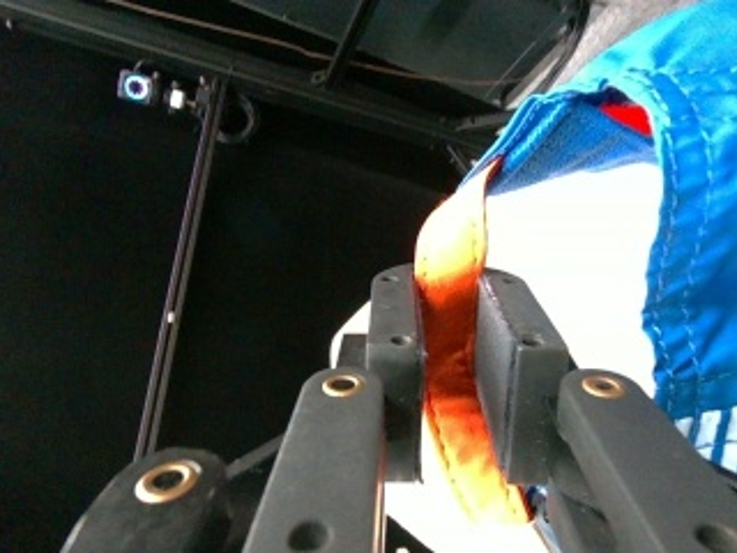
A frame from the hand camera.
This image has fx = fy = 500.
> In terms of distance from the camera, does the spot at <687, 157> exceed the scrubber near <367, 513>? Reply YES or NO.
This image doesn't seem to have a scrubber in it.
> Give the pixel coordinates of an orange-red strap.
<452, 355>
